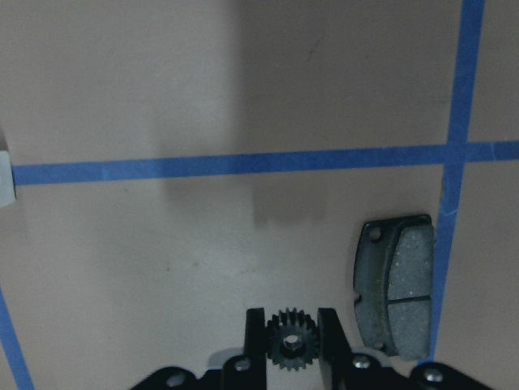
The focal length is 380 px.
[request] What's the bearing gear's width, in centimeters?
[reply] 1.7cm
